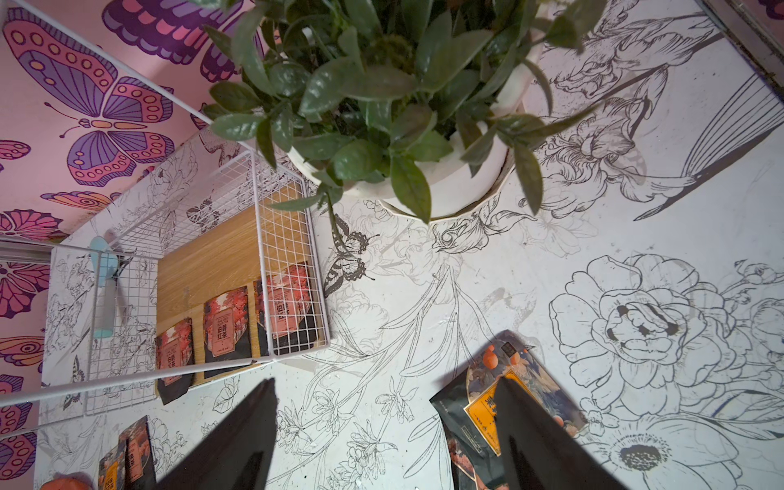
What's the lateral misalignment of the potted plant relative to the jaws? Answer in cm.
Answer:
From here, 0.1 cm left.
What's the approach-axis offset to the potted plant from the fingertips? Answer in cm.
Answer:
The potted plant: 4.4 cm.
